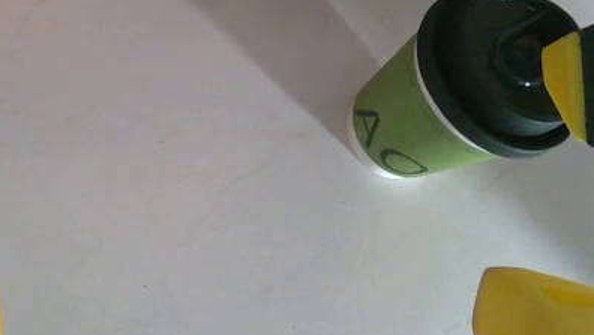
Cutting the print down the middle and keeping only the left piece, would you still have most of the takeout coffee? no
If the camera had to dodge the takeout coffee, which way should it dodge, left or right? left
